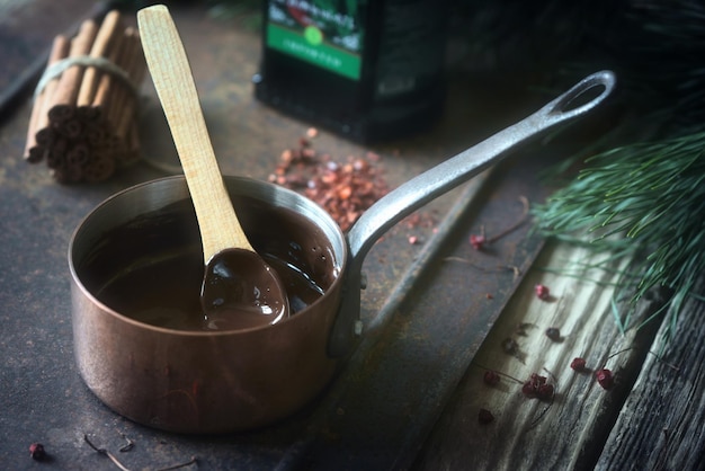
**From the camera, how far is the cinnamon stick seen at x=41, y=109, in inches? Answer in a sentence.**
Measured from the camera, the cinnamon stick seen at x=41, y=109 is 21.4 inches away.

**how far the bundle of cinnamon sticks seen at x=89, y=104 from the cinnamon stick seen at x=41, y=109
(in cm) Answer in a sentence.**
From the bundle of cinnamon sticks seen at x=89, y=104 to the cinnamon stick seen at x=41, y=109 it is 2.6 centimetres.

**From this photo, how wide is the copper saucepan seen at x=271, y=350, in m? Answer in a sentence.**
A grasp on the copper saucepan seen at x=271, y=350 requires a jaw opening of about 0.082 metres.

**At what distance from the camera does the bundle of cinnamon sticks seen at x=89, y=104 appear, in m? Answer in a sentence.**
The camera is separated from the bundle of cinnamon sticks seen at x=89, y=104 by 0.532 metres.

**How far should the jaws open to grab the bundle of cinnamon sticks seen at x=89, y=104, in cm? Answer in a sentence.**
The real-world width of the bundle of cinnamon sticks seen at x=89, y=104 is close to 4.2 centimetres.

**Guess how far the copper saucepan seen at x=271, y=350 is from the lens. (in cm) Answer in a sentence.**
From the viewpoint of this photo, the copper saucepan seen at x=271, y=350 is 41.5 centimetres away.

